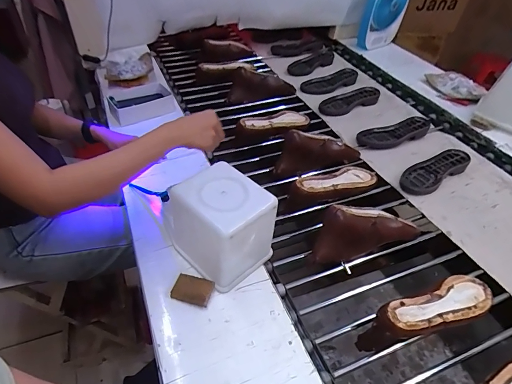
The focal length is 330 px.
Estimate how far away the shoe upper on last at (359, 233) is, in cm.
72.4
